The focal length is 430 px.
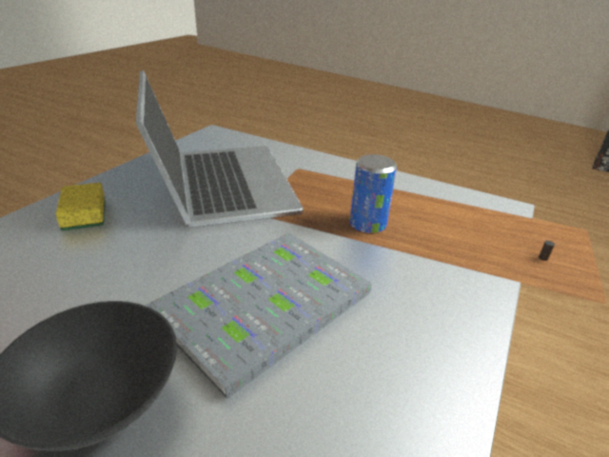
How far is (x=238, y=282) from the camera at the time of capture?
1.922 ft

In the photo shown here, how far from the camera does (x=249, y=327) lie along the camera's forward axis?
51.7cm

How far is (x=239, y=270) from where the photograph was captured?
606 mm

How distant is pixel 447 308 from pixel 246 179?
1.533 feet

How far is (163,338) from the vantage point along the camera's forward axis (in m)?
0.472

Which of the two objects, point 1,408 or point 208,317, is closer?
point 1,408

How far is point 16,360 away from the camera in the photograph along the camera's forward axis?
43.6 cm

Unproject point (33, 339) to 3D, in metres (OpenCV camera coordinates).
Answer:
(-0.289, 0.119, 0.455)

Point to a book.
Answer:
[258,309]

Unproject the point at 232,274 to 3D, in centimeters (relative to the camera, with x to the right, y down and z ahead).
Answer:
(-10.1, 6.5, 59.9)

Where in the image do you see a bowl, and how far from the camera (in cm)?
(84,374), 46.8 cm

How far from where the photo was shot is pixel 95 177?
0.868 m

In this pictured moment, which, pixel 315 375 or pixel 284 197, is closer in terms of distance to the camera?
pixel 315 375

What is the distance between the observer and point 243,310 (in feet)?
1.771

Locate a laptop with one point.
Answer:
(214,174)

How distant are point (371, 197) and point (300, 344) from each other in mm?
280

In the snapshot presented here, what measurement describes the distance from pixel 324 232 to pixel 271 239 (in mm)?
93

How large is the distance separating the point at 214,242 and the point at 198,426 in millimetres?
322

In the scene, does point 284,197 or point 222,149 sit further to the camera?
point 222,149

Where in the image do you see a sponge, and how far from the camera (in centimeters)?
(81,207), 70.6 centimeters

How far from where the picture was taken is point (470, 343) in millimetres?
534
